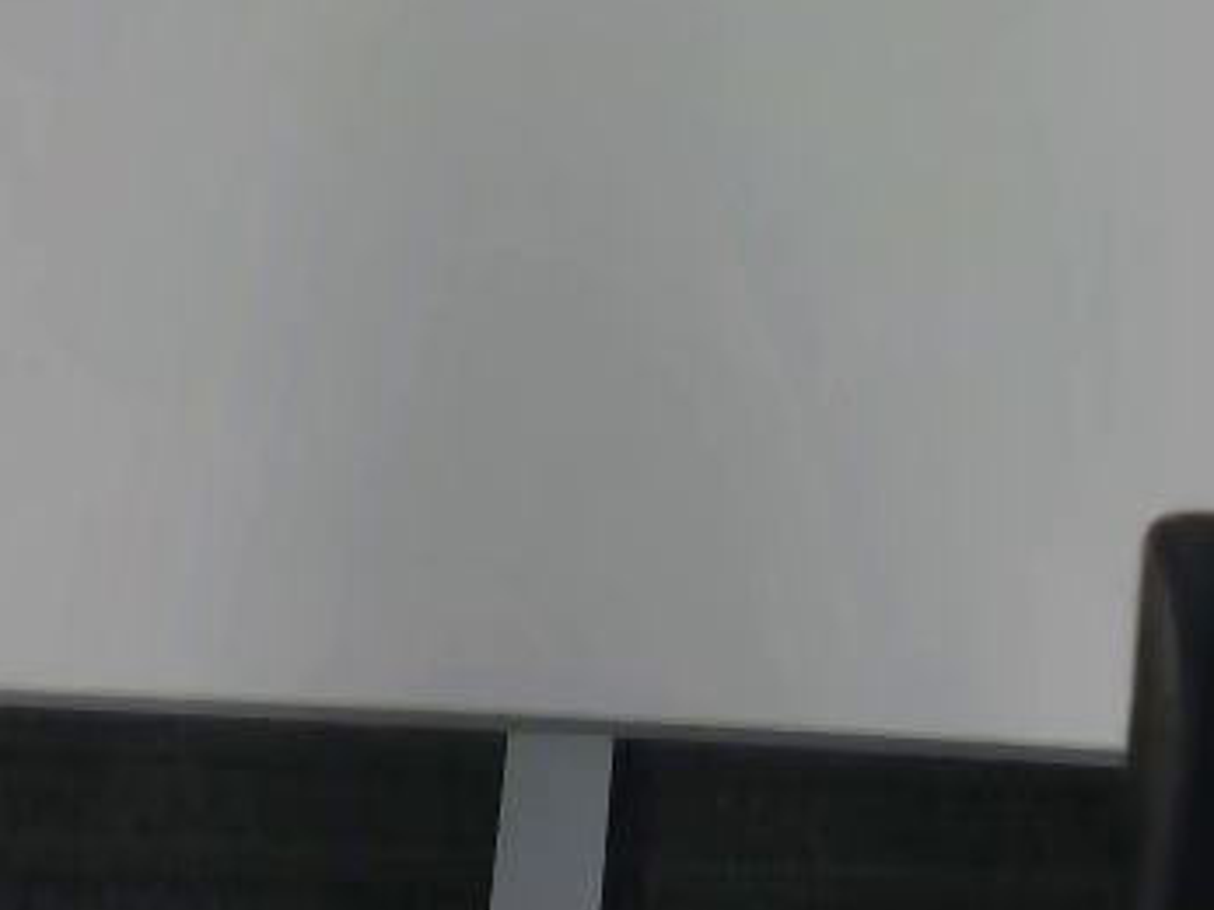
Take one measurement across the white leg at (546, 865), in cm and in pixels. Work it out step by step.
Actual span ≈ 5.9 cm
Opposite edges: (493, 861), (601, 870)
Apparent span = √((601 − 493)² + (870 − 861)²) = 108 px
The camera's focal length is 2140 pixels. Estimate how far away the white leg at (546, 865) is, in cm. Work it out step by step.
Depth = focal length × actual span ÷ apparent span = 2140 × 5.9 ÷ 108 = 116.9 cm
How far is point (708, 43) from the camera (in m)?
0.539
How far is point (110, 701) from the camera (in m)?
0.478
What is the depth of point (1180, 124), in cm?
52.7
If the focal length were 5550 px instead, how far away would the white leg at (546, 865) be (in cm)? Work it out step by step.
Depth = focal length × actual span ÷ apparent span = 5550 × 5.9 ÷ 108 = 303.2 cm
